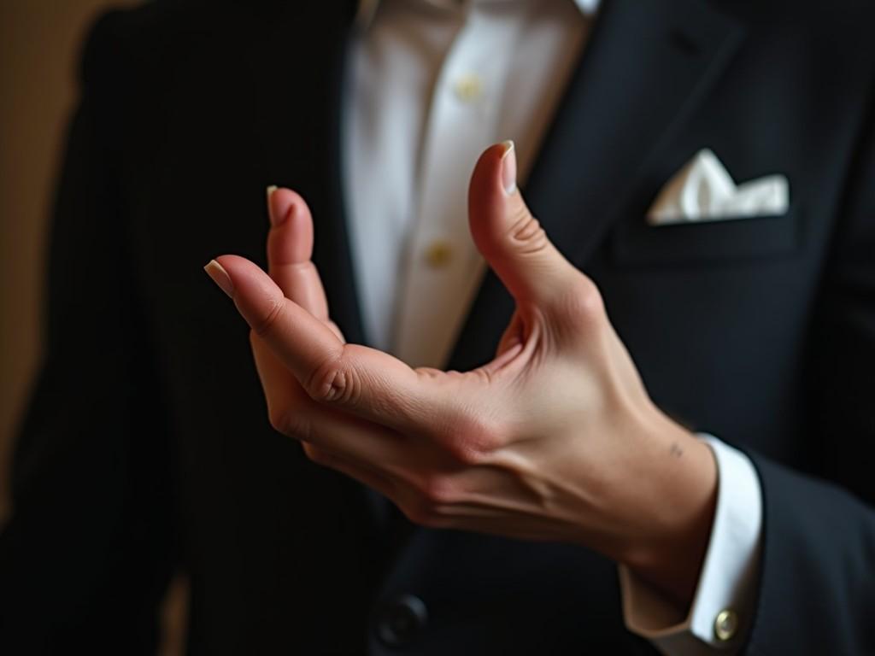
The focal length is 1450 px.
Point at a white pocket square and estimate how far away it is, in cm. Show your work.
Position in the image: (717, 195)
Opposite edges: (657, 196), (789, 191)
Apparent span = sqrt((789 - 657)^2 + (196 - 191)^2) = 132 px
Real span ≈ 8.5 cm
Distance from the camera = focal length * real span / apparent span = 1450 * 8.5 / 132 = 93.4 cm
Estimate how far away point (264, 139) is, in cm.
104.2
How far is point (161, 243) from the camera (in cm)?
107.3
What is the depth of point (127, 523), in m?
1.180
